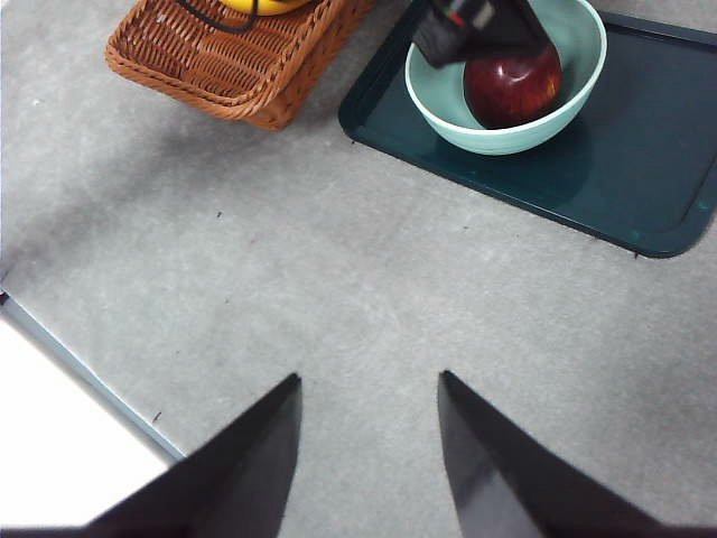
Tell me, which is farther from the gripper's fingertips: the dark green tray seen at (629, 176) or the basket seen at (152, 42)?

The basket

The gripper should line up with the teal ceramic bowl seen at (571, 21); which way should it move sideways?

Right

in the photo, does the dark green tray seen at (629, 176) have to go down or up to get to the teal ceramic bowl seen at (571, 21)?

Up

